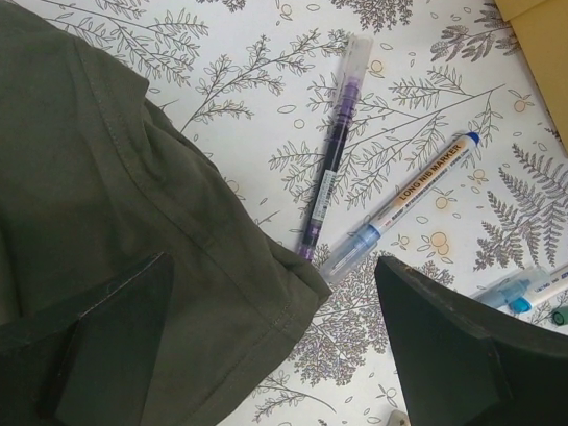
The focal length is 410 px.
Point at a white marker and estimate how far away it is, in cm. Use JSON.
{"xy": [359, 247], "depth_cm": 24.6}
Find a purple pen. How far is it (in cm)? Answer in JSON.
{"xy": [359, 50], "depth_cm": 24.2}
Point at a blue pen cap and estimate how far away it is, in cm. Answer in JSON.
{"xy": [511, 290], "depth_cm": 27.2}
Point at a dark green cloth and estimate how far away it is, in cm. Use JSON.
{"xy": [78, 182], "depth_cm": 19.2}
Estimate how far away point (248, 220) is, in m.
0.206
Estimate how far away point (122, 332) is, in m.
0.103
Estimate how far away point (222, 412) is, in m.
0.205
